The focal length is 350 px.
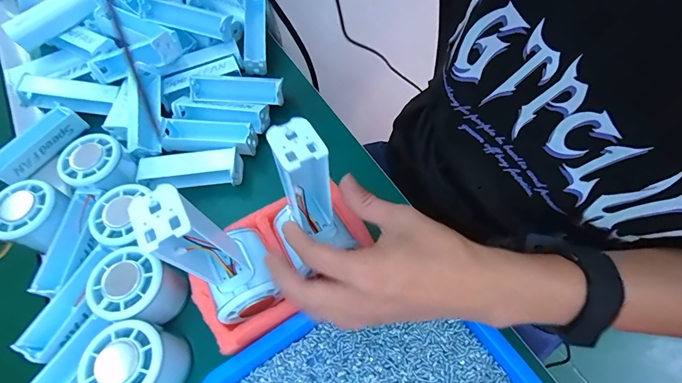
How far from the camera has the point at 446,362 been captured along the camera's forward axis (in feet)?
0.87

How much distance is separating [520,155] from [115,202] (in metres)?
0.35

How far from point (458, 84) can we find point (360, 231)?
0.15 meters

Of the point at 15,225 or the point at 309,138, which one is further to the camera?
the point at 15,225

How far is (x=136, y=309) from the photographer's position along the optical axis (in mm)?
257

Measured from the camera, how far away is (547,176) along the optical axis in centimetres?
28.6

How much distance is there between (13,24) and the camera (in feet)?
1.31

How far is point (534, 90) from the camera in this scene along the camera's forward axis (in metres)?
0.26

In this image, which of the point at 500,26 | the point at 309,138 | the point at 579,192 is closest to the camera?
the point at 309,138

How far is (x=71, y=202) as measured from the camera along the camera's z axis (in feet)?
1.06

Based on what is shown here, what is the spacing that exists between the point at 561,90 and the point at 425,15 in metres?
0.30

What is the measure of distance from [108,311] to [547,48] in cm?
36.3

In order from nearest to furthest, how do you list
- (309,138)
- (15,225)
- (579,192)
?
(309,138), (579,192), (15,225)

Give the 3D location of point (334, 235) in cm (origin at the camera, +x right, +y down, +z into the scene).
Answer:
(-0.5, 3.3, 26.4)

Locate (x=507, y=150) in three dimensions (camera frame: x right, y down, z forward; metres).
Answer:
(0.145, -0.035, 0.305)

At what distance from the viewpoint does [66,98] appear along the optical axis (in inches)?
15.74

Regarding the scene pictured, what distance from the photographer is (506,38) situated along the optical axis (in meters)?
0.25

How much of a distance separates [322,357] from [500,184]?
222 mm

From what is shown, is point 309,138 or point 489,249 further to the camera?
point 489,249

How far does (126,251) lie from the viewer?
0.28 m

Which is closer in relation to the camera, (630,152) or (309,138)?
(309,138)

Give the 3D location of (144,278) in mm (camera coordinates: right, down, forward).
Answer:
(-152, 68, 267)

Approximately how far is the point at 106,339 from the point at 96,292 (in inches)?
1.55
